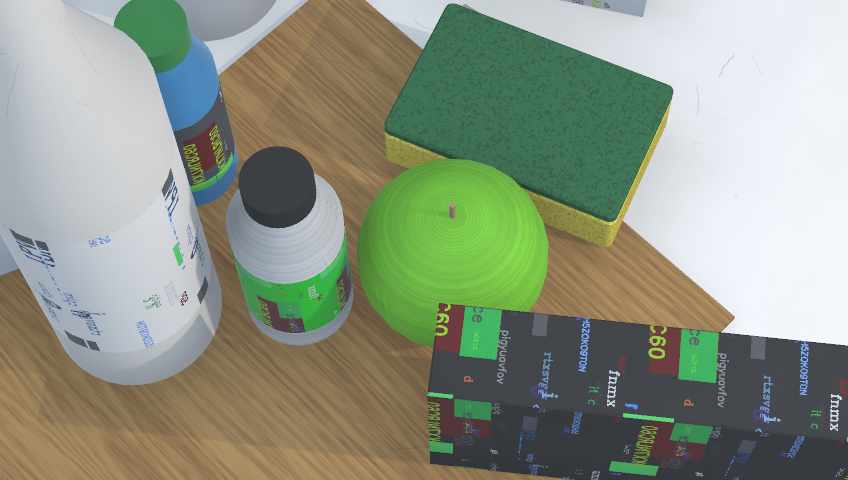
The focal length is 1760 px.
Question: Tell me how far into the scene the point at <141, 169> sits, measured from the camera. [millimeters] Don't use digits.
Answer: six hundred twenty-nine millimetres

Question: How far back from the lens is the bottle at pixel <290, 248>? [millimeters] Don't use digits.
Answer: seven hundred eight millimetres

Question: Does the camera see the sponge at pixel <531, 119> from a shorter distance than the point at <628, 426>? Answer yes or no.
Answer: no

